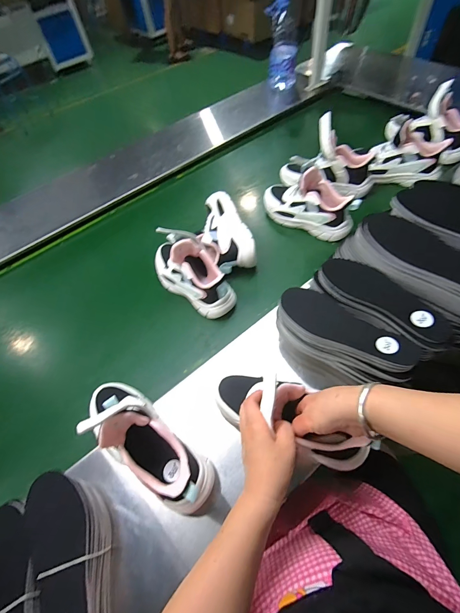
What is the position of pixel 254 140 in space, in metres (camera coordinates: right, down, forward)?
(0.082, -0.550, 0.985)

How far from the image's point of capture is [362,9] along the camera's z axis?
115.5 cm

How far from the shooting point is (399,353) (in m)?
0.42

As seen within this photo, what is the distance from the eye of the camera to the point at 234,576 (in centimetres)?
27.2

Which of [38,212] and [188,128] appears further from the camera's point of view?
[188,128]

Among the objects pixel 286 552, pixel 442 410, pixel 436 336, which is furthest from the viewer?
pixel 436 336

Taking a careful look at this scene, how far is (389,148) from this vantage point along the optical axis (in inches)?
30.06

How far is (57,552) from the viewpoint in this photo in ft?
1.18

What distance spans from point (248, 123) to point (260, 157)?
30.4 centimetres

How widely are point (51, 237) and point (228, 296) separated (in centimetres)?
51.5

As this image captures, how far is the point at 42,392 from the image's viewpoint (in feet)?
1.95

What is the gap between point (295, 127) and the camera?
40.90 inches

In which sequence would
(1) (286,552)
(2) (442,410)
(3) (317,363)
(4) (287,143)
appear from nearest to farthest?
(2) (442,410) < (1) (286,552) < (3) (317,363) < (4) (287,143)

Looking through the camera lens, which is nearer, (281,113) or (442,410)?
(442,410)

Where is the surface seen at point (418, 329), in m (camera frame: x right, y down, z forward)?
(0.279, 0.034, 0.441)

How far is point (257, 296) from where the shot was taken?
0.64 meters

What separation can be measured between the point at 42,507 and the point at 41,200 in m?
0.82

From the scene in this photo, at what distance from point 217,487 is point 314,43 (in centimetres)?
132.9

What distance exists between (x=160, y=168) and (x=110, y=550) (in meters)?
0.90

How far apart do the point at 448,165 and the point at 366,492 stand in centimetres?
83.4

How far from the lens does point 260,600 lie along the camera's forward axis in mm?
315

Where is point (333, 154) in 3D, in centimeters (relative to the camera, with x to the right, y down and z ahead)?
(24.9, -36.5, 71.5)

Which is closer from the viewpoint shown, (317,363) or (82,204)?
(317,363)
